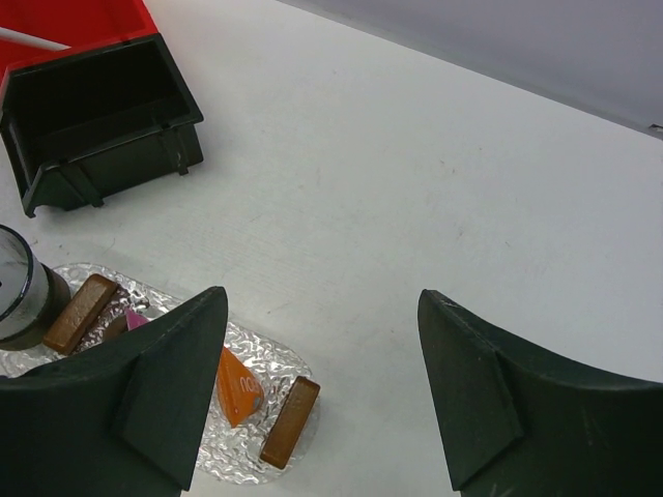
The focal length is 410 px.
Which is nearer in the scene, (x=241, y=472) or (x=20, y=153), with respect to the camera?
(x=241, y=472)

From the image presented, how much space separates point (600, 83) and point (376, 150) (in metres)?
0.336

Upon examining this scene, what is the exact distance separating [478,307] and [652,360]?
7.28 inches

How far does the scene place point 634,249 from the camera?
18.16 inches

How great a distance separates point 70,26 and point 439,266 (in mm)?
498

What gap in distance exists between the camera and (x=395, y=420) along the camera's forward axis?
1.183 ft

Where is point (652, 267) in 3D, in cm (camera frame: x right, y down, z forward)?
(36.3, 2.3, 45.4)

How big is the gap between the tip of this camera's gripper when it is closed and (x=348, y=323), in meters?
0.249

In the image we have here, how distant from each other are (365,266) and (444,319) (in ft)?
0.991

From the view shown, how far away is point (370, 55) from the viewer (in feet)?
1.769

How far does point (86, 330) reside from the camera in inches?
11.49

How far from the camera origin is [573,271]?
44.1 cm

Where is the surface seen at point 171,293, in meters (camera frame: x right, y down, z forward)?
(-0.149, 0.044, 0.384)

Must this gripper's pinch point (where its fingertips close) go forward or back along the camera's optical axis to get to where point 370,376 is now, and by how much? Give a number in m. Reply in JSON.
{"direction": "forward", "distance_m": 0.224}

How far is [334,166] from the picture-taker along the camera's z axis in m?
0.463

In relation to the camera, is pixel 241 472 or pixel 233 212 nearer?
pixel 241 472

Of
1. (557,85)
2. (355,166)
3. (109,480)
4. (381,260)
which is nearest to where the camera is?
(109,480)

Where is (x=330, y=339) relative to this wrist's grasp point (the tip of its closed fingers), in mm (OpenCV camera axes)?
(5, 68, 234)

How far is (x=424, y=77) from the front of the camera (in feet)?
1.750

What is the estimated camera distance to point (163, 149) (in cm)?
38.7

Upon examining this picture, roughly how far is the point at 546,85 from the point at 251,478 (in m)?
0.609

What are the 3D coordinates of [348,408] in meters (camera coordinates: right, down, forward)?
(0.017, 0.143, 0.360)

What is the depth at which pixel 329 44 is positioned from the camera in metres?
0.539

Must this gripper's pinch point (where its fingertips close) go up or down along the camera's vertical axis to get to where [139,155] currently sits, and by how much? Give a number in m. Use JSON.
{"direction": "up", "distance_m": 0.104}

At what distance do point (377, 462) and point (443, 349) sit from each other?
276 millimetres

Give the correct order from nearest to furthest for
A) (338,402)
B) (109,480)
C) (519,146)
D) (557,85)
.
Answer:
(109,480)
(338,402)
(519,146)
(557,85)

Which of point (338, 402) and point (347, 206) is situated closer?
point (338, 402)
